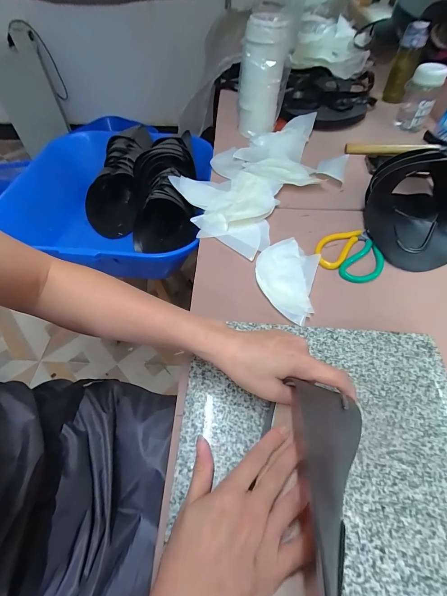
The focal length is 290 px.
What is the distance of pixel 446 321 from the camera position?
40.1cm

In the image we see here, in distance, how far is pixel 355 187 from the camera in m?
0.58

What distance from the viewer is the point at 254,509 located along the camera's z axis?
9.28 inches

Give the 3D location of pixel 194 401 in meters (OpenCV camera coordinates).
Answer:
(-0.031, 0.112, 0.312)

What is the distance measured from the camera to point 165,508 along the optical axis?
14.64 inches

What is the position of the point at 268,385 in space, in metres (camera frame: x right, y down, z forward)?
(0.042, 0.081, 0.268)

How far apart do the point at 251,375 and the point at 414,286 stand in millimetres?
322

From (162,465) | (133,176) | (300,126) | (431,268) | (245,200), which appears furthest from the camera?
(133,176)

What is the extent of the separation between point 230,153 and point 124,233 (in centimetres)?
40.8

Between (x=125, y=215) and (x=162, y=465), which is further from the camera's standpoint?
(x=125, y=215)

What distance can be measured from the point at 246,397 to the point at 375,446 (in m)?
0.13

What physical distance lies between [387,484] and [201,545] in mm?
178

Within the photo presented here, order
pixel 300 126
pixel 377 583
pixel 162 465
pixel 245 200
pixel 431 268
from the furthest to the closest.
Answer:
pixel 300 126
pixel 245 200
pixel 431 268
pixel 162 465
pixel 377 583

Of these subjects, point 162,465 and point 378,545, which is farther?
point 162,465

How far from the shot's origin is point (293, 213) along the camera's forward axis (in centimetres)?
54.5

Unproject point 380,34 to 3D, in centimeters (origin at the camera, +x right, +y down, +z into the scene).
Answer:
(49.5, -83.3, 90.9)

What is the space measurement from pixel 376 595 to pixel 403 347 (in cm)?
23.5

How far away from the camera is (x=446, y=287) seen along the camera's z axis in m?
0.43

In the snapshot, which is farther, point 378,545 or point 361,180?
point 361,180

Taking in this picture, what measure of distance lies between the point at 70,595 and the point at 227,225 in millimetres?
509

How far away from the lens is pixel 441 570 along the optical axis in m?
0.23

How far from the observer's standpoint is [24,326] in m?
1.19

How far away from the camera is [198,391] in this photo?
1.044 ft
